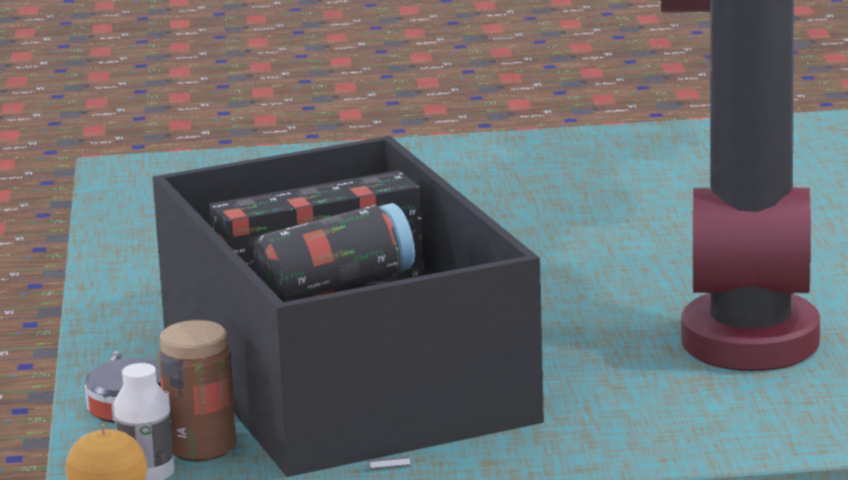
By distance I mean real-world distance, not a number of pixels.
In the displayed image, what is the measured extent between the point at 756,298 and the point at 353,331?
17.40 inches

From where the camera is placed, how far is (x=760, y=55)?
2.741m

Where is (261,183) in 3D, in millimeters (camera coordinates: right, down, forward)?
(-167, -58, 2913)

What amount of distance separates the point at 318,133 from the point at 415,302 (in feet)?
9.312

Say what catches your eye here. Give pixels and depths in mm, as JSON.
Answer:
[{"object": "bottle", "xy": [146, 418], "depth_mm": 2585}]

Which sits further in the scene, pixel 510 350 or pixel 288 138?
pixel 288 138

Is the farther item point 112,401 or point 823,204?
point 823,204

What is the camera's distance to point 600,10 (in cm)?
608.5

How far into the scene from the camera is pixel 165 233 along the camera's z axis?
2865 millimetres

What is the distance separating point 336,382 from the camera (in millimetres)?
2595

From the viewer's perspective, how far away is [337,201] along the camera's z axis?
279.3cm

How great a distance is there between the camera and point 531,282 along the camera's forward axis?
263.9 centimetres

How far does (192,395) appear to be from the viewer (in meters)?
2.614

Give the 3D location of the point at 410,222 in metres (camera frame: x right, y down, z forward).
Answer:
(-0.014, -0.018, 2.831)

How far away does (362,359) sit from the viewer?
8.522ft

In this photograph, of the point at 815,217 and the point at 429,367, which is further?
the point at 815,217

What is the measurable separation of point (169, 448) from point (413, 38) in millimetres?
3400

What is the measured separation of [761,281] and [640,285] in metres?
0.250
